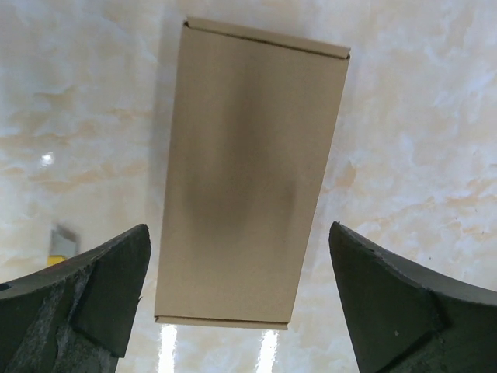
For the box, the width is four inches.
From one end to the other, the box is roughly seven inches.
